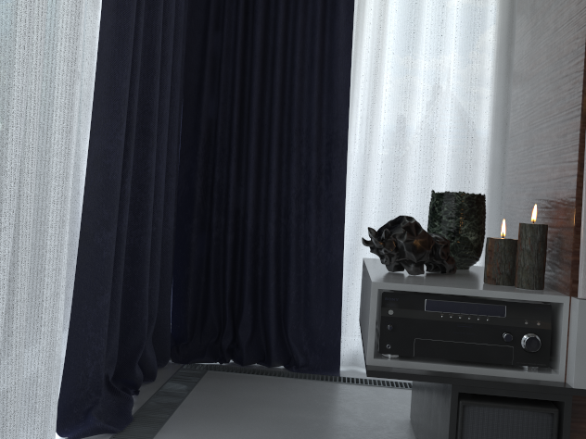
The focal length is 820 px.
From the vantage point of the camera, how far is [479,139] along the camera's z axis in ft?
10.9

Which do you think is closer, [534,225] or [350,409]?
[534,225]

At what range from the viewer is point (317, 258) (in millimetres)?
3284

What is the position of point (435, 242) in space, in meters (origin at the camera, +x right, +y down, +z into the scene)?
(0.36, 0.06, 2.13)

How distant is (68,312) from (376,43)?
5.82 feet

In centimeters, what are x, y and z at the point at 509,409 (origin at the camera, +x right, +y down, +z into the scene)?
(46, 40, 178)

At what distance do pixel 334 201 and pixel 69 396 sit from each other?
56.1 inches

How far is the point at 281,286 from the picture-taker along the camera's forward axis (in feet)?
10.9

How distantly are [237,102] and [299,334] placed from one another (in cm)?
96

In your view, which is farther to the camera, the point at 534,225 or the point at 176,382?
the point at 176,382

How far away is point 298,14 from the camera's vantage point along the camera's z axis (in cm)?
324

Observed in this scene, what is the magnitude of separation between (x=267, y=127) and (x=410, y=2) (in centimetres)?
76

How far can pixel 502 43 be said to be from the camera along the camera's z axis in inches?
130

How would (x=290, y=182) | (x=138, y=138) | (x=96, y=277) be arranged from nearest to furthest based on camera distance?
(x=96, y=277) → (x=138, y=138) → (x=290, y=182)

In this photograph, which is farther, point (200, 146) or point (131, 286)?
point (200, 146)

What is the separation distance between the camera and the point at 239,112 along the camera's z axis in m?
3.26

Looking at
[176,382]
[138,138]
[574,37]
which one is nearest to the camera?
[574,37]

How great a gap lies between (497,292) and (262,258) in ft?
5.26

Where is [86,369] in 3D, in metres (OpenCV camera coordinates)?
(-0.57, 0.41, 2.25)

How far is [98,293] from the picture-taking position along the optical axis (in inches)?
88.9

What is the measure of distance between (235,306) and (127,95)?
127 centimetres

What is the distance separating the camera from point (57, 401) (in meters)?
2.05

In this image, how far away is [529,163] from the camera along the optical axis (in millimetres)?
2288
